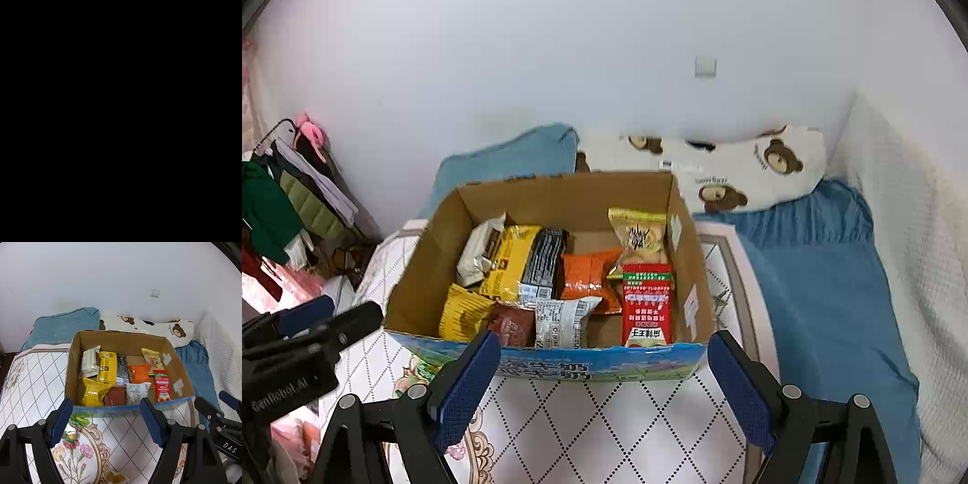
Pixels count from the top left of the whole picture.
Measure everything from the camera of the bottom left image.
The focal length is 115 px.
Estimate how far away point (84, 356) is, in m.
0.362
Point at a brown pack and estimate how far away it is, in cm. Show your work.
Pixel: (116, 395)
Opposite edges: (105, 396), (126, 396)
Size in pixels = 126 - 105 = 21 px
Actual size ~ 5.9 cm
Distance from the camera = focal length * actual size / size in pixels = 115 * 5.9 / 21 = 32.3 cm
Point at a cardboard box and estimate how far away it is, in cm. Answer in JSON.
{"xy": [182, 366], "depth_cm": 30.5}
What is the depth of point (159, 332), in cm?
94.6
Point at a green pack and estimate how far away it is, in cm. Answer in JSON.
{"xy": [75, 422], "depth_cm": 27.8}
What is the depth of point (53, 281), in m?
0.715
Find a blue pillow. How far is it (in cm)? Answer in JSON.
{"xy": [66, 327], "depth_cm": 95.0}
